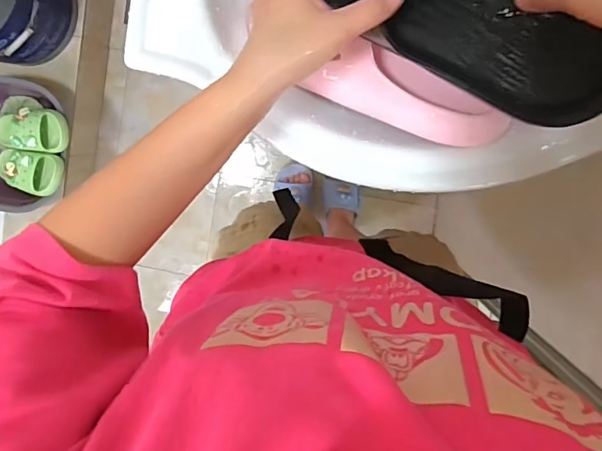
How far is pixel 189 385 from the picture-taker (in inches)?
8.61

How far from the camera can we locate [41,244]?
0.255m

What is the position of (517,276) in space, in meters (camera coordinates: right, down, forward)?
(0.339, 0.074, 0.830)

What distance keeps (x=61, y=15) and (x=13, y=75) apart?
0.697 ft

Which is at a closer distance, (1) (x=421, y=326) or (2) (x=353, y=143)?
(1) (x=421, y=326)

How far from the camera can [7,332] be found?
227 millimetres

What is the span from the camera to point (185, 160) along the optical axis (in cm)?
29.1

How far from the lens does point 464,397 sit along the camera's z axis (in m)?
0.237

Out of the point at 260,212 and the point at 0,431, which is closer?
the point at 0,431

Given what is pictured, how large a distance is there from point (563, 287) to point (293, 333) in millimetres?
580

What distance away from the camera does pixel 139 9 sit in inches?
15.29

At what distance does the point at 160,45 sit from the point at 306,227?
364 millimetres

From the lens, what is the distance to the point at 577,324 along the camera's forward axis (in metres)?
0.675

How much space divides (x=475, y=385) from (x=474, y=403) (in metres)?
0.014

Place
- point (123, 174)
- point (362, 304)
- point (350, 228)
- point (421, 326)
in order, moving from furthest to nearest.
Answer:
point (350, 228) → point (362, 304) → point (421, 326) → point (123, 174)

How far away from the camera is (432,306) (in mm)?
327

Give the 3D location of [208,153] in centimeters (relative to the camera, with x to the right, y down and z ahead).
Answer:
(-6.2, -4.8, 29.8)

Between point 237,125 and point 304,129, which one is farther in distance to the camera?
point 304,129

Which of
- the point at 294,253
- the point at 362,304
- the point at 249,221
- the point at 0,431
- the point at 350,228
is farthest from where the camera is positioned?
the point at 350,228

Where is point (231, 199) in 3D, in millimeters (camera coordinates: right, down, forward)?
(-196, -78, 1263)

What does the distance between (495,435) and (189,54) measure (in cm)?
35.6

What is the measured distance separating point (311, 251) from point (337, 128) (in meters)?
0.118

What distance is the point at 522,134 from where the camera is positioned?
42.7 cm
